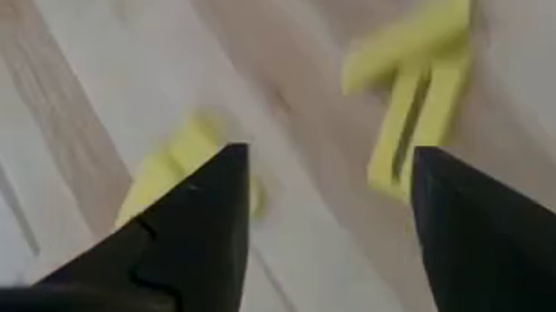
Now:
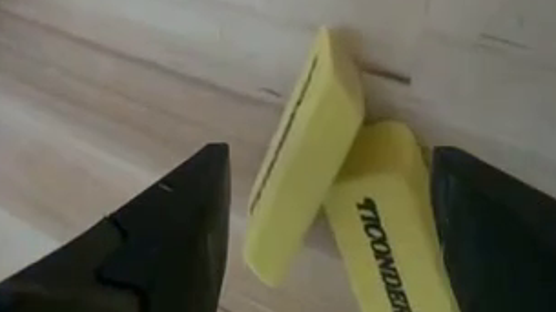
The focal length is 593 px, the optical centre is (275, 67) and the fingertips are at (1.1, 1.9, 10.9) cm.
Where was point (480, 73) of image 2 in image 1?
[530, 51]
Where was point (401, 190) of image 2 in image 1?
[454, 77]
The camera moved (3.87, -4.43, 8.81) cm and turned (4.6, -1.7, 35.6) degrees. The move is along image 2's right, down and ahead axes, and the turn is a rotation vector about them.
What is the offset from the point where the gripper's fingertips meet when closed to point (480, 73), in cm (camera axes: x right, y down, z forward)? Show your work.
Match in image 1: (530, 51)
Lens distortion: small
Corrected for the turn = (530, 51) rotated by (-4.6, 1.7, -35.6) degrees = (504, -56)
Shift in y = -56 − 73 = -129 px
Pixels from centre = -56 − 67 = -123 px
Depth = (focal length × move down − pixels from centre × move ahead) ÷ shift = (593 × (-4.43) − (-123) × 8.81) ÷ (-129) = (-2626.99 − (-1083.63)) ÷ (-129) = -1543.36 ÷ (-129) = 12.0 cm
Right of the camera = (x − centre x) × depth ÷ focal length = (480 − 275) × 12.0 ÷ 593 = 4.1 cm
Down from the camera = (y − centre y) × depth ÷ focal length = (73 − 67) × 12.0 ÷ 593 = 0.1 cm
From the fingertips = (right, down, depth) − fingertips = (4.1, 0.1, 12.0) − (1.1, 1.9, 10.9) = (3.0, -1.8, 1.1) cm
Between the fingers? no
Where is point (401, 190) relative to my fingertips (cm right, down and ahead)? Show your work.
Match in image 1: (454, 77)
Lens distortion: small
Corrected for the turn = (454, 77) rotated by (-4.6, 1.7, -35.6) degrees = (458, 10)
Shift in y = 10 − 190 = -180 px
Pixels from centre = 10 − 67 = -57 px
Depth = (focal length × move down − pixels from centre × move ahead) ÷ shift = (593 × (-4.43) − (-57) × 8.81) ÷ (-180) = (-2626.99 − (-502.17)) ÷ (-180) = -2124.82 ÷ (-180) = 11.8 cm
Right of the camera = (x − centre x) × depth ÷ focal length = (401 − 275) × 11.8 ÷ 593 = 2.5 cm
Down from the camera = (y − centre y) × depth ÷ focal length = (190 − 67) × 11.8 ÷ 593 = 2.4 cm
From the fingertips = (right, down, depth) − fingertips = (2.5, 2.4, 11.8) − (1.1, 1.9, 10.9) = (1.4, 0.5, 0.9) cm
Between the fingers? maybe
